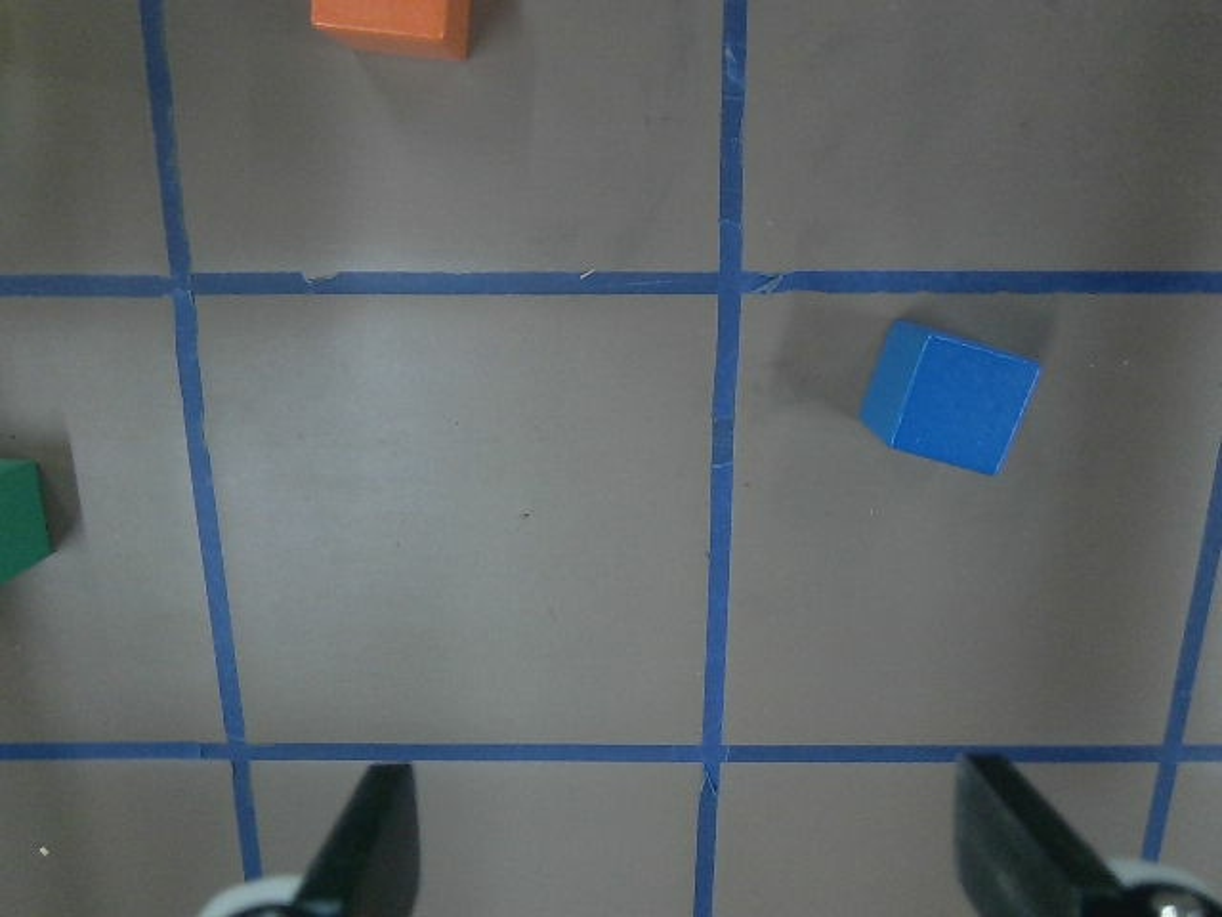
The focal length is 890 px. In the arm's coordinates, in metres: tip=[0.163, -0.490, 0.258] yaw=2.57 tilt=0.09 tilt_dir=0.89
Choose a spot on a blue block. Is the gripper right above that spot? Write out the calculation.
Blue block: pixel (948, 396)
Going straight down, the gripper lands at: (646, 470)
Gap right in the picture ≈ 0.120 m
Gap up in the picture ≈ 0.040 m
Picture right, in the arm's axes = (cos(yaw), sin(yaw)) = (cos(2.57), sin(2.57)) = (-0.841, 0.541)
Picture up, in the arm's axes = (-sin(yaw), cos(yaw)) = (-0.541, -0.841)
Move = gap right × picture right + gap up × picture up = 0.120 × (-0.841, 0.541) + 0.040 × (-0.541, -0.841) = (-0.123, 0.031) m
Target = tip + move = (0.163, -0.490) + (-0.123, 0.031) = (0.040, -0.459) m
Distance to move = √((-0.123)² + 0.031²) = 0.127 m
Lined up (within 0.02 m)? 0.127 ≥ 0.02, so no
